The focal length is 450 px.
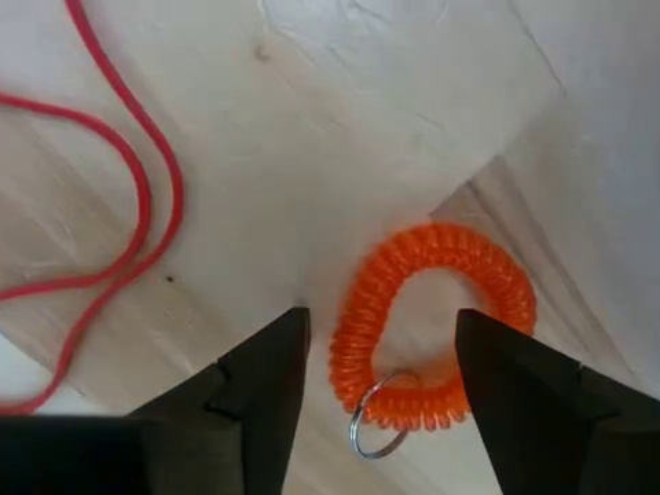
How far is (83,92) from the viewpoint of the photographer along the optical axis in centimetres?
8.8

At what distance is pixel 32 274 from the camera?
96mm

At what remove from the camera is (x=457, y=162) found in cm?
10.2

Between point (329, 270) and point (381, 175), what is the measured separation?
25 millimetres

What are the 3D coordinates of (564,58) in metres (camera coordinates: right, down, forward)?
(0.053, -0.043, 0.099)

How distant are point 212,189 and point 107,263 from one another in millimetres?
28

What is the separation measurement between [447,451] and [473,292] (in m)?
0.05

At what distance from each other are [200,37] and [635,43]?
0.10 meters

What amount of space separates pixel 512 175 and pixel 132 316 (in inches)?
3.69

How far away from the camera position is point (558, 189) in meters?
0.11

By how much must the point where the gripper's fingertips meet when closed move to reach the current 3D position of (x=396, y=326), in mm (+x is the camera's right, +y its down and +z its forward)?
(4, 1, 2)

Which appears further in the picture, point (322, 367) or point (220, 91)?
point (322, 367)

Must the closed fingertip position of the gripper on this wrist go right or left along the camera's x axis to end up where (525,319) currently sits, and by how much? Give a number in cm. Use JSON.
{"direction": "right", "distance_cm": 3.6}

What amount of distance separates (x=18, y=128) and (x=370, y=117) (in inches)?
2.76

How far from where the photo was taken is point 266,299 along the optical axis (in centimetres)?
10.5

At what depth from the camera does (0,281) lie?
9.5cm

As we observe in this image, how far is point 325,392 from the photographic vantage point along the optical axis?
114 mm

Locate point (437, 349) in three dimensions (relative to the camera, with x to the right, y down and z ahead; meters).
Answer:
(0.028, 0.027, 0.115)

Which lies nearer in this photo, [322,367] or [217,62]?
[217,62]

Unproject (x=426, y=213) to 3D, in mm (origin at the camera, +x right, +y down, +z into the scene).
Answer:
(23, -8, 104)

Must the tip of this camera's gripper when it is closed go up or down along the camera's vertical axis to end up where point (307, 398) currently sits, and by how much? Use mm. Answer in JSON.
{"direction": "down", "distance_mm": 20}

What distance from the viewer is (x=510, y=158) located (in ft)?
0.34

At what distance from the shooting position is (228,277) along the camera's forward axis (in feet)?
0.33

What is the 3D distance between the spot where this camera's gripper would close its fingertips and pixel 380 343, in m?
0.006
